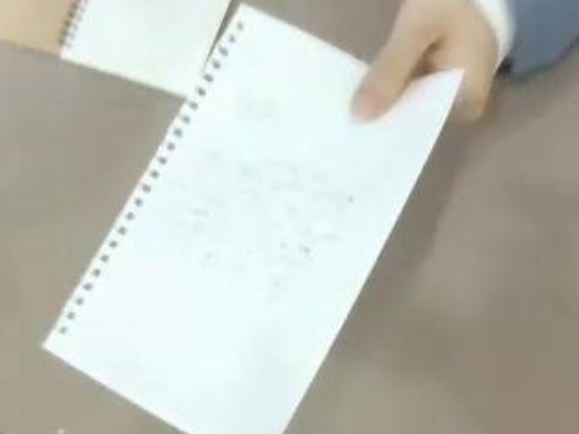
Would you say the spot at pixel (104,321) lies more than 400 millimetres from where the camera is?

No.

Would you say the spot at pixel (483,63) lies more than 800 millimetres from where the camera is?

No.

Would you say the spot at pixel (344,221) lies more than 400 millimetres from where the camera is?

No.

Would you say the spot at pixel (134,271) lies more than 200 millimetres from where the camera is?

Yes.

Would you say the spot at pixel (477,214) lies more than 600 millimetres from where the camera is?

No.

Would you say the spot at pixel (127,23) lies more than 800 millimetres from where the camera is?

No.

